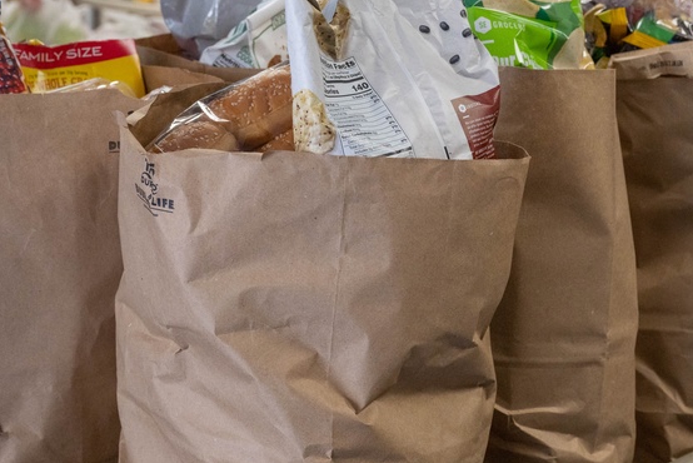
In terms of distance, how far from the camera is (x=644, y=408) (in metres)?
1.01

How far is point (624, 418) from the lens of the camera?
0.93 meters

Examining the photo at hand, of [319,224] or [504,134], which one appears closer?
[319,224]

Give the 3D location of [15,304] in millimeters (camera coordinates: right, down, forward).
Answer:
(-224, 49, 887)

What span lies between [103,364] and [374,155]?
302 millimetres

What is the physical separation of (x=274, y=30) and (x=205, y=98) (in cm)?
16

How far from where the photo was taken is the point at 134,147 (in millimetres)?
783

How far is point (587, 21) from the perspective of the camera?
1004mm

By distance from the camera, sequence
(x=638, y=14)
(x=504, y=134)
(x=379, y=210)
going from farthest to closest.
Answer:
1. (x=638, y=14)
2. (x=504, y=134)
3. (x=379, y=210)

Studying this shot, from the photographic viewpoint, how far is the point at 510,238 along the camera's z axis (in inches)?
30.8

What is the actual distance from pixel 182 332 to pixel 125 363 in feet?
0.25

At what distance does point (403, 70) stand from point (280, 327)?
0.17 meters

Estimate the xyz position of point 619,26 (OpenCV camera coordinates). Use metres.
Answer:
(0.21, -0.16, 1.00)

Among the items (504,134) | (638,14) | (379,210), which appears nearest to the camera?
(379,210)

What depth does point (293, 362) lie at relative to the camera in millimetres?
735

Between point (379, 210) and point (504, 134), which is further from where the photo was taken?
point (504, 134)

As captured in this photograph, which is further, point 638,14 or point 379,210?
point 638,14

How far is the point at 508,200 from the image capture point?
30.1 inches

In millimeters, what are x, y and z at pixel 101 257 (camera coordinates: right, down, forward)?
(-170, 18, 905)

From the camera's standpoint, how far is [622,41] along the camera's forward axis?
1001 millimetres

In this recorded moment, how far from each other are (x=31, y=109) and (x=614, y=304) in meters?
0.41

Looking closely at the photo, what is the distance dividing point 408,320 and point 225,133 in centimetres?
18

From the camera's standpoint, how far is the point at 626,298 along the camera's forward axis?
0.91m
